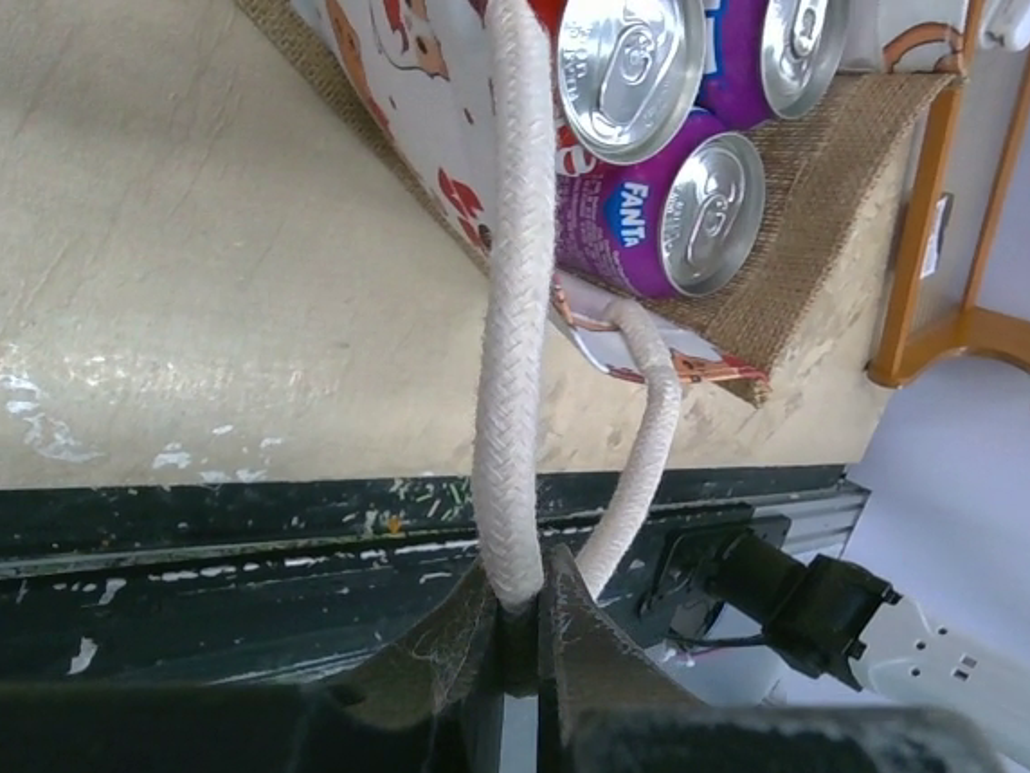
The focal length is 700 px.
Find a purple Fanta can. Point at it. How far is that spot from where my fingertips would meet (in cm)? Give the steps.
Where the fingertips would meet: pixel (526, 556), depth ≈ 14.8 cm
Purple Fanta can: pixel (667, 226), depth ≈ 21.6 cm
Ahead = object depth - fingertip depth = 21.6 - 14.8 = 6.8 cm
Right of the fingertips ≈ 4.0 cm
Down from the fingertips ≈ -9.1 cm
Straight-line distance = √(ahead² + right² + down²) = √(6.8² + 4.0² + (-9.1)²) = 12.0 cm
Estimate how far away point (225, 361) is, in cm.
25.9
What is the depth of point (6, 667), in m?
0.247
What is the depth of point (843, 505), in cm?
79.0
